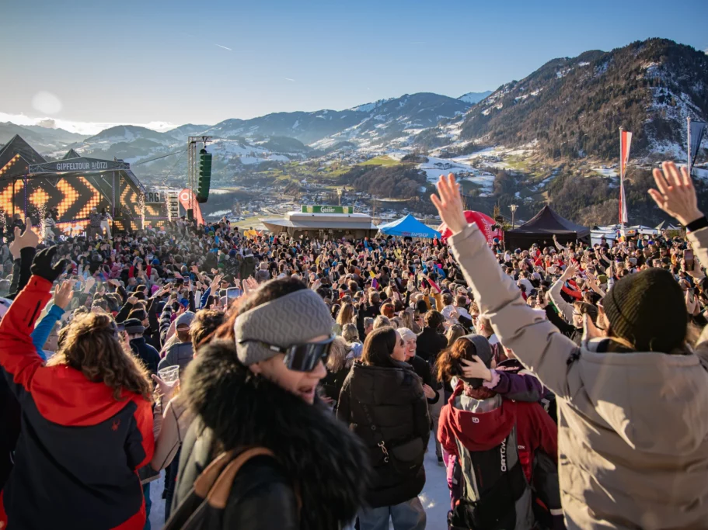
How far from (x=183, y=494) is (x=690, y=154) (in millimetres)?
22589

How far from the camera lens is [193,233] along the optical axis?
25.3 meters

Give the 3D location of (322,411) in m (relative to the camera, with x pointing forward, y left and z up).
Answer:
(1.33, 0.08, -0.38)

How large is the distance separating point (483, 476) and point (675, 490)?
1.10 m

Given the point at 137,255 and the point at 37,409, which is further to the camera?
the point at 137,255

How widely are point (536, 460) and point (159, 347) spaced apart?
4995 mm

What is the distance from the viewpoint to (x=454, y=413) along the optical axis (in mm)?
2531

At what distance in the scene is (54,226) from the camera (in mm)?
25288

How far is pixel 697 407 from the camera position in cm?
143

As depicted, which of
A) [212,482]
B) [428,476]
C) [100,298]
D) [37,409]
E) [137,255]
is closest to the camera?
[212,482]

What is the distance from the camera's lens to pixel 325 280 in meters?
12.4

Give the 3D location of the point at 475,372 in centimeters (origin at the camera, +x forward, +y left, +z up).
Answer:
(236, -57, -50)

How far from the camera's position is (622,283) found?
1633mm

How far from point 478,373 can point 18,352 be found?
2082mm

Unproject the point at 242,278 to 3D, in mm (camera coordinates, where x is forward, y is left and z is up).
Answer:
(14405, 3135, -372)

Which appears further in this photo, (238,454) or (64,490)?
(64,490)

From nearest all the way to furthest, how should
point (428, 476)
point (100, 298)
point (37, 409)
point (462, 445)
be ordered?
1. point (37, 409)
2. point (462, 445)
3. point (428, 476)
4. point (100, 298)

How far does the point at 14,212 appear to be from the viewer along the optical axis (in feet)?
86.5

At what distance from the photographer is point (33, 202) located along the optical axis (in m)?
30.2

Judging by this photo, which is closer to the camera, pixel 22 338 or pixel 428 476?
pixel 22 338

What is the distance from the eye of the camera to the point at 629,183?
6924cm

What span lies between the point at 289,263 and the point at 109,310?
37.1 feet

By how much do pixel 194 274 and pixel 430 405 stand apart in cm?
970
